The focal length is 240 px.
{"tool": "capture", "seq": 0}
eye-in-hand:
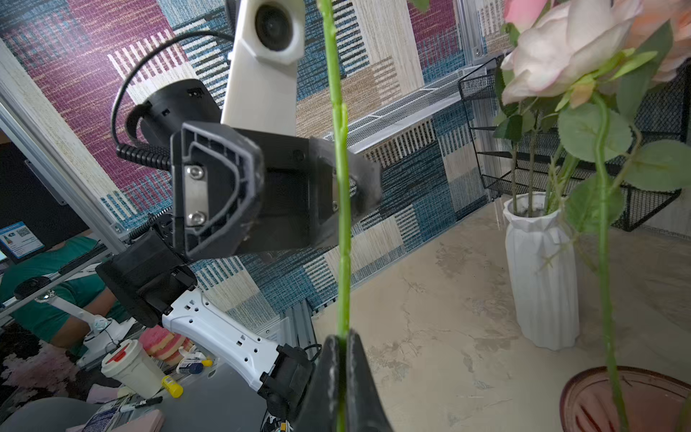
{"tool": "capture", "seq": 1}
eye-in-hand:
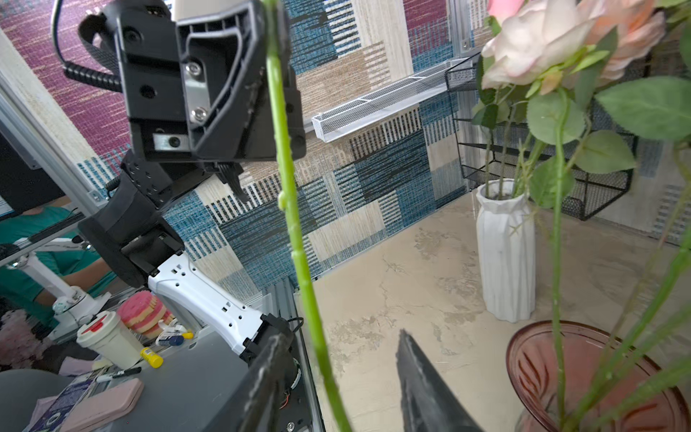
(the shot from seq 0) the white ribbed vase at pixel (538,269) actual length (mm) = 238
